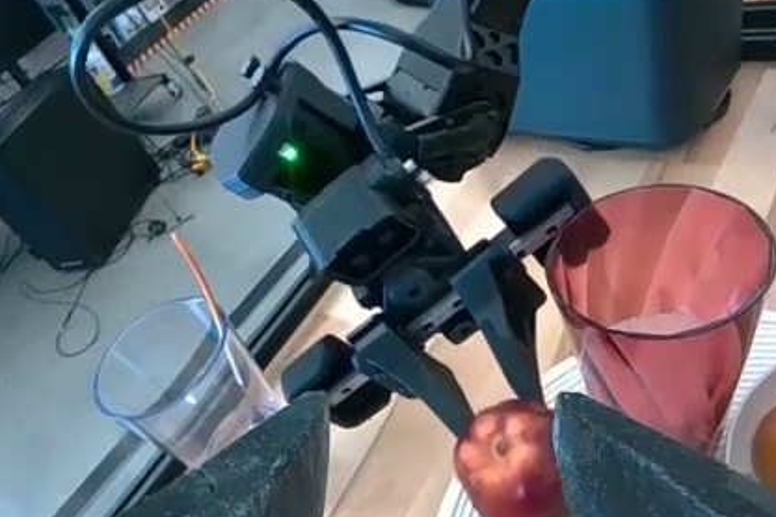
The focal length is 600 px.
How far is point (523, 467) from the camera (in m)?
0.220
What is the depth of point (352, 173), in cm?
28.8
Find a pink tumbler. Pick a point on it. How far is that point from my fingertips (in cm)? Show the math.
Where the fingertips would meet: at (444, 418), depth ≈ 11.0 cm
Pink tumbler: at (657, 294), depth ≈ 31.0 cm
Ahead = object depth - fingertip depth = 31.0 - 11.0 = 20.0 cm
Right of the fingertips ≈ 12.9 cm
Down from the fingertips ≈ -2.8 cm
Straight-line distance = √(ahead² + right² + down²) = √(20.0² + 12.9² + (-2.8)²) = 24.0 cm
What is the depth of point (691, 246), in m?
0.284
